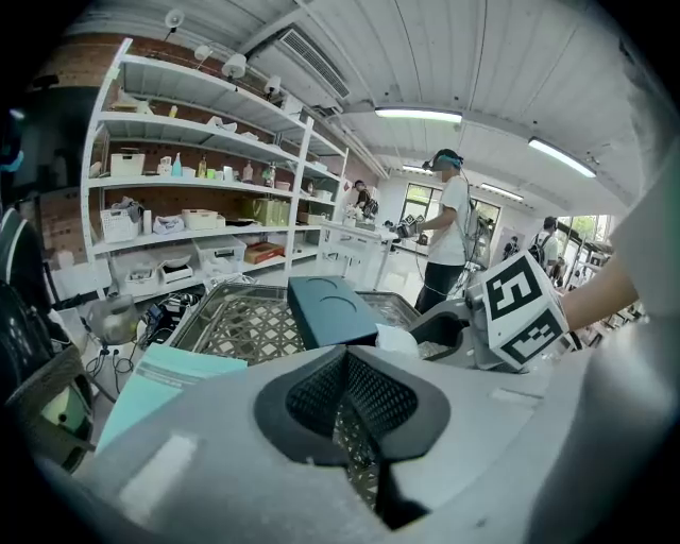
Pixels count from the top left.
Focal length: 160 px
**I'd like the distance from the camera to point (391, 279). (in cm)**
256.4 cm

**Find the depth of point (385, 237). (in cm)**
137.7 cm

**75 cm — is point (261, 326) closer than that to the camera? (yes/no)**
yes

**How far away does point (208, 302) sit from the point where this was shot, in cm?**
32.8 cm

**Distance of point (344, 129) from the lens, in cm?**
237.8 cm

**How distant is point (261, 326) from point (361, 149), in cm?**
417.7 cm

